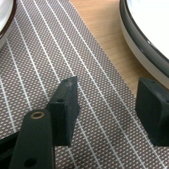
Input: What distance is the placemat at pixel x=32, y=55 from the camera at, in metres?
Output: 0.13 metres or so.
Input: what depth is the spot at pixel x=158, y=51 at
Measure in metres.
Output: About 0.09 metres.
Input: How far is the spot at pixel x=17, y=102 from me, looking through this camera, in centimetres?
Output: It's 11 centimetres away.
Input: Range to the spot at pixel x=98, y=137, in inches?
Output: 4 inches from the camera.
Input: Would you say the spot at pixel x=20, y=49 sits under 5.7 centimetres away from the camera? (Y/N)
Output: N
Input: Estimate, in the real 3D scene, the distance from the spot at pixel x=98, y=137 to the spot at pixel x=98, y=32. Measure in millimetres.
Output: About 105 millimetres.
